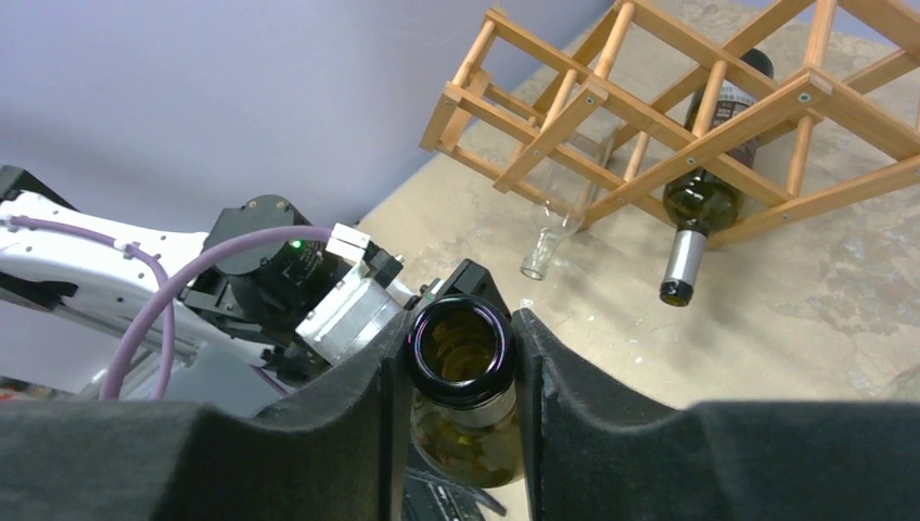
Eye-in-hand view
TCP to the wooden rack seen at (816, 97) along tool axis (centimeters)	19.5
jaw tip to the bottle seen at (701, 198) distance (centimeters)	38.2
the wooden rack seen at (816, 97) sideways distance from gripper (centimeters; count right as positive)	22.8
